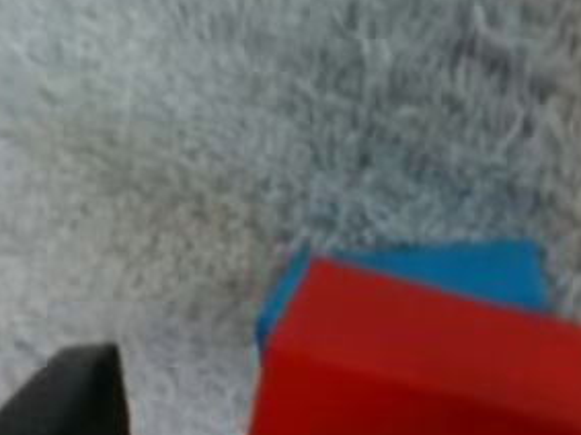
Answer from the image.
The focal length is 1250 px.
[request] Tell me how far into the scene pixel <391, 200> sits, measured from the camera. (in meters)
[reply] Approximately 0.201 m
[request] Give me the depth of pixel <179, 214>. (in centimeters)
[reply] Approximately 20.6 cm
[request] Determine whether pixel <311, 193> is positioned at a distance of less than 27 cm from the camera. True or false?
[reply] True
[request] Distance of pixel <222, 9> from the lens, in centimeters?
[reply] Approximately 19.7 cm
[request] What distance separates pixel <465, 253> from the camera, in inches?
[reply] Approximately 7.7 in
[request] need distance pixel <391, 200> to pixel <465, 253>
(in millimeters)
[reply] Approximately 15 mm
